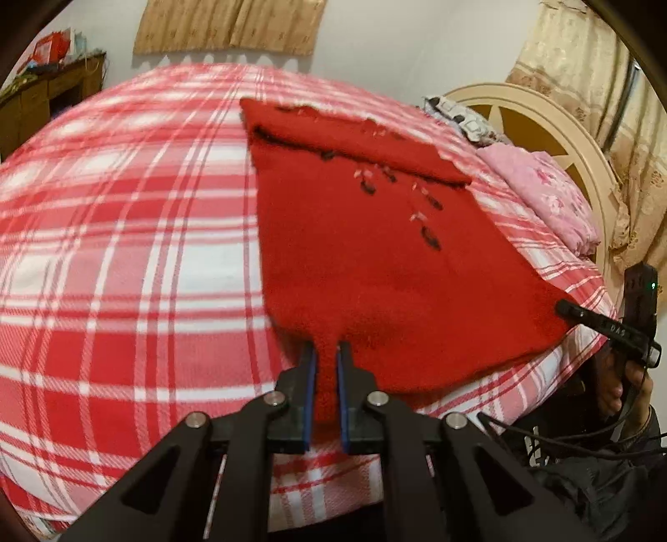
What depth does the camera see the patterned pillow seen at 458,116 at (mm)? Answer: 1003 mm
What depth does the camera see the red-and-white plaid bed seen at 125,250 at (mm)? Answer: 138 mm
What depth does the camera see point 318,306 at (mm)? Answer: 152 mm
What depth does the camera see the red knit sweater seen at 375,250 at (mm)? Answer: 199 mm
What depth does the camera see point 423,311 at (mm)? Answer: 177 mm
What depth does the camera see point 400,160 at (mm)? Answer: 341 mm
